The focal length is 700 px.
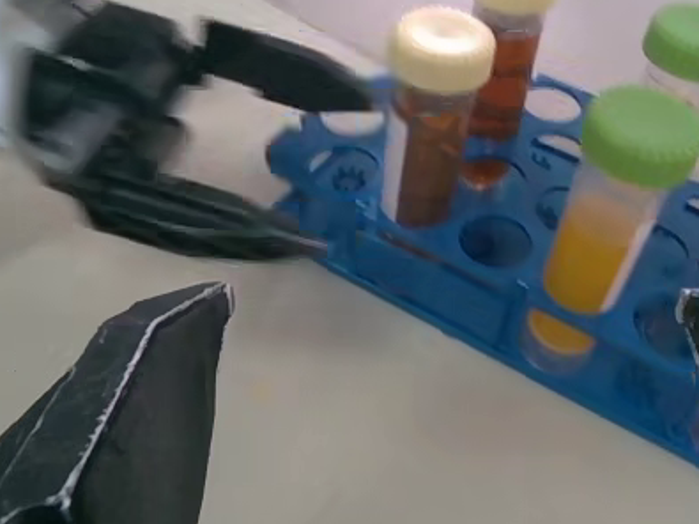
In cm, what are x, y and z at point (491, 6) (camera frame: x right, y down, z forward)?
(5.3, -9.5, 25.2)

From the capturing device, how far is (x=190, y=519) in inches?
3.24

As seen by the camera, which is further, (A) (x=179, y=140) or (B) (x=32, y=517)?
(A) (x=179, y=140)

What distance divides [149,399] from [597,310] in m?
0.20

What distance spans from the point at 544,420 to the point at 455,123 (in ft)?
0.39

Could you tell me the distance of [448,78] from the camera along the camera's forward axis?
211 millimetres

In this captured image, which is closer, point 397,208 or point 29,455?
point 29,455

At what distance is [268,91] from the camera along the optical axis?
293mm

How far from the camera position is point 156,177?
243 mm

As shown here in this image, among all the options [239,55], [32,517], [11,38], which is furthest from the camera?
[239,55]

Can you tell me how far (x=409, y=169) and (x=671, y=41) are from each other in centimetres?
9.9

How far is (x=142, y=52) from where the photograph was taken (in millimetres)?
246

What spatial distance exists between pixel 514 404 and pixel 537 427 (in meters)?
0.01

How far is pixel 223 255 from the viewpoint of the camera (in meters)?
0.26

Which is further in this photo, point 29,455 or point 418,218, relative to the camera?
point 418,218

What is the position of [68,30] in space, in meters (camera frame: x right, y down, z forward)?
(-0.096, -0.079, 0.241)

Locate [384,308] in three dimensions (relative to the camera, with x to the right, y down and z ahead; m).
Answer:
(0.015, 0.019, 0.293)

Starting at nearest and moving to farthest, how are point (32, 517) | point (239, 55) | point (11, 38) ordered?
point (32, 517)
point (11, 38)
point (239, 55)

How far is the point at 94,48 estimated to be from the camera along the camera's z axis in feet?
0.79

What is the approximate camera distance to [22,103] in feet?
0.77

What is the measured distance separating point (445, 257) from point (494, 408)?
6.1cm

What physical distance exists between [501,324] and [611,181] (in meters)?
0.09

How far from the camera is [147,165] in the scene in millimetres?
244
